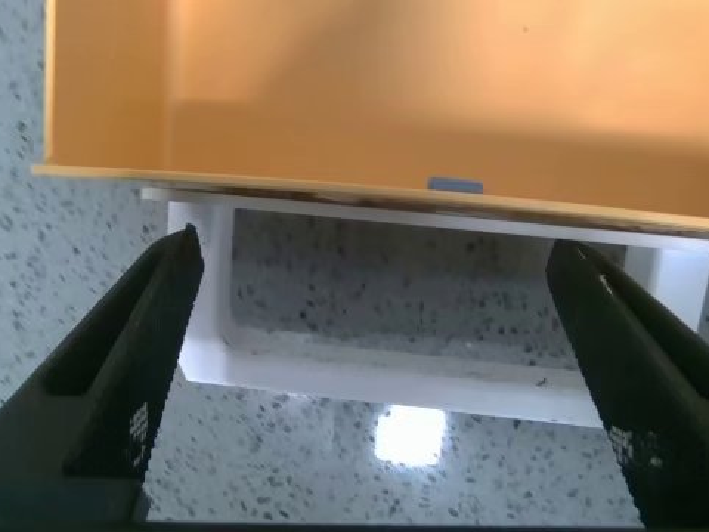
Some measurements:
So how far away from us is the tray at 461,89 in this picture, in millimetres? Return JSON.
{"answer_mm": 158}
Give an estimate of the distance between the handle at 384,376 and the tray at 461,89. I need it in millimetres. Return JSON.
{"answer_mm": 99}
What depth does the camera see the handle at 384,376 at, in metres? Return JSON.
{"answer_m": 0.165}
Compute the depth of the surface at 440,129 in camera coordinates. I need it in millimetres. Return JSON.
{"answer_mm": 159}
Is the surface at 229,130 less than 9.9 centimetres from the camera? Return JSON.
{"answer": false}
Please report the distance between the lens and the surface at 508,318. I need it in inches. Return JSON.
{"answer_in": 6.8}
